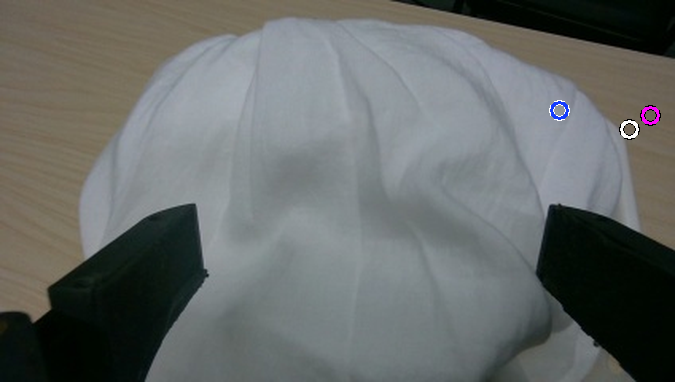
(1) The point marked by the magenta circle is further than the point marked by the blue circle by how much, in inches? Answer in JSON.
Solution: {"estimate_in": 6.0}
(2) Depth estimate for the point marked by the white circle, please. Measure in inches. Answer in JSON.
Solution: {"estimate_in": 11.0}
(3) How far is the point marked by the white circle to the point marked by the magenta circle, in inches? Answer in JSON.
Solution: {"estimate_in": 1.1}
